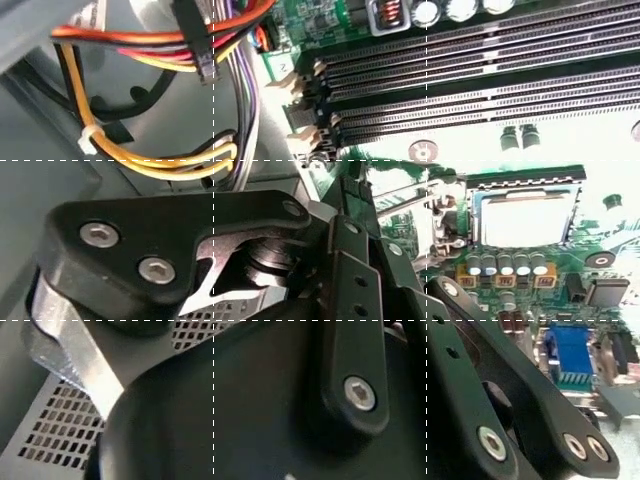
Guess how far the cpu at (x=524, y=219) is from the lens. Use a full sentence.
The camera is separated from the cpu at (x=524, y=219) by 16.5 cm.
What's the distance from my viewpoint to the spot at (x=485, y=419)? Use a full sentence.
In this image, the depth of the spot at (x=485, y=419) is roughly 7.2 cm.
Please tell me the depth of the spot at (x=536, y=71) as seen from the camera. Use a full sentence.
The spot at (x=536, y=71) lies at roughly 12.1 cm from the camera.
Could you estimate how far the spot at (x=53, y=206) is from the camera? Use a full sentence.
From the viewpoint of this photo, the spot at (x=53, y=206) is 17.5 cm away.
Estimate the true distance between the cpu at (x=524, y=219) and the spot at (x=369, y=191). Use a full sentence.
The 3D distance between the cpu at (x=524, y=219) and the spot at (x=369, y=191) comes to 6.8 cm.
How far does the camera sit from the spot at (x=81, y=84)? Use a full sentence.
In this image, the depth of the spot at (x=81, y=84) is roughly 12.0 cm.
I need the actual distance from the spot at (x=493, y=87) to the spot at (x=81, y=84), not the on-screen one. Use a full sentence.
From the spot at (x=493, y=87) to the spot at (x=81, y=84) it is 12.9 cm.
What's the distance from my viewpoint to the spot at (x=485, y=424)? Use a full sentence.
From the lens, the spot at (x=485, y=424) is about 7.1 cm away.
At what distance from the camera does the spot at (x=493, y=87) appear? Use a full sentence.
Seen from the camera, the spot at (x=493, y=87) lies at a depth of 12.6 cm.
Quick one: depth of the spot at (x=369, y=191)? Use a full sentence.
The depth of the spot at (x=369, y=191) is 15.6 cm.
